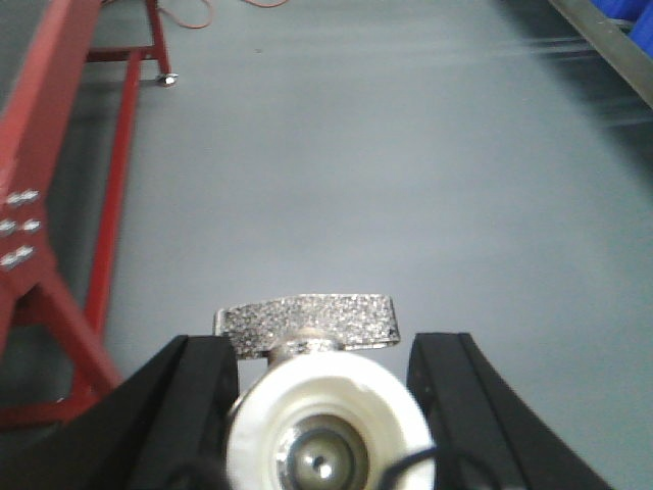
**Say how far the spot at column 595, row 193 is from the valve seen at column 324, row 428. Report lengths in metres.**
1.742 metres.

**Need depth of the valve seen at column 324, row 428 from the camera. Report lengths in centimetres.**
12.3 centimetres.

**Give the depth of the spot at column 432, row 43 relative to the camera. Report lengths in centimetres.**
213.7 centimetres.

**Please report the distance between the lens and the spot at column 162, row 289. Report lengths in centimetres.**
140.2 centimetres.

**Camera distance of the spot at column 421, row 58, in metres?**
2.071 metres.

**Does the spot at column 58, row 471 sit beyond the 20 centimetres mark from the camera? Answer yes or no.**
No.

